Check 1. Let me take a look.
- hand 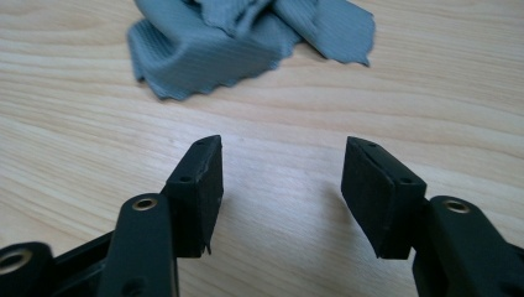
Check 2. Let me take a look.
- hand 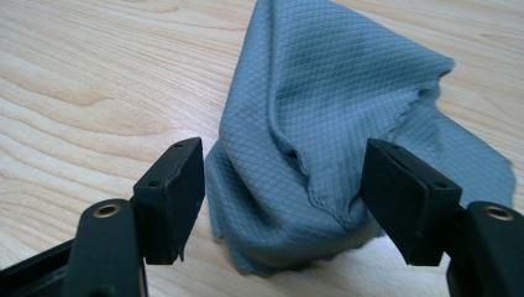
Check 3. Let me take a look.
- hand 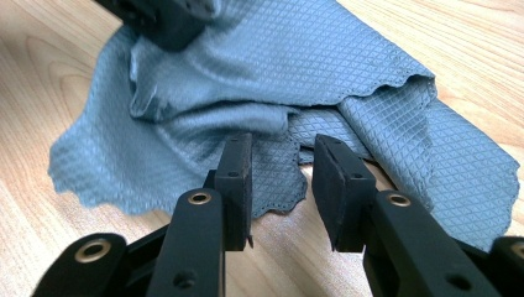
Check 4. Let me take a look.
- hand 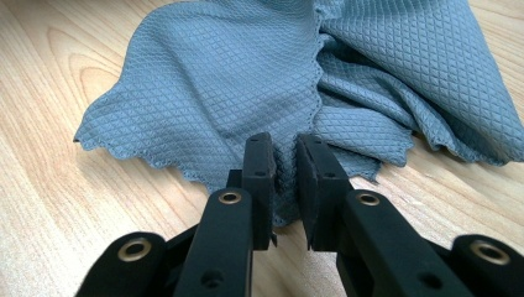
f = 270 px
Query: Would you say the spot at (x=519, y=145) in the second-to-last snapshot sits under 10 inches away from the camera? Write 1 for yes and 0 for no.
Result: 1
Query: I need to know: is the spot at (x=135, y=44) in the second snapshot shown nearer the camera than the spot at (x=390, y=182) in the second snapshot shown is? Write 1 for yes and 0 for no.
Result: 0
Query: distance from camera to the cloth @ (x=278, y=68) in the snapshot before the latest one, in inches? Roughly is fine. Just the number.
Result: 4
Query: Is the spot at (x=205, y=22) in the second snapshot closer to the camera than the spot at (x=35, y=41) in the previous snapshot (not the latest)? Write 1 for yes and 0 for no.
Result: 0
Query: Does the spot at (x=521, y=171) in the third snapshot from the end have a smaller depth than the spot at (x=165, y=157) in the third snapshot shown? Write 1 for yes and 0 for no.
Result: 0
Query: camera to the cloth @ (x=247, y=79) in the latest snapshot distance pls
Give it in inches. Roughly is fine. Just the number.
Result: 4
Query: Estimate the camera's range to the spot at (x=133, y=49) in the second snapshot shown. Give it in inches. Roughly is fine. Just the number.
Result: 7
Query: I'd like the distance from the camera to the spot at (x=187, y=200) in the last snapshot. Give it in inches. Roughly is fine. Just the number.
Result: 4
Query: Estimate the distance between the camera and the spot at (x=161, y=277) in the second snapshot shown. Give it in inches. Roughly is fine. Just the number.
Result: 4
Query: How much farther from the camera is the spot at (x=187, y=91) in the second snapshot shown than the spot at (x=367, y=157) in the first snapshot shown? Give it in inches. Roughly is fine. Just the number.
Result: 3
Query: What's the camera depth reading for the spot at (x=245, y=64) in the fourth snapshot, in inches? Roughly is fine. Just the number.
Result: 4
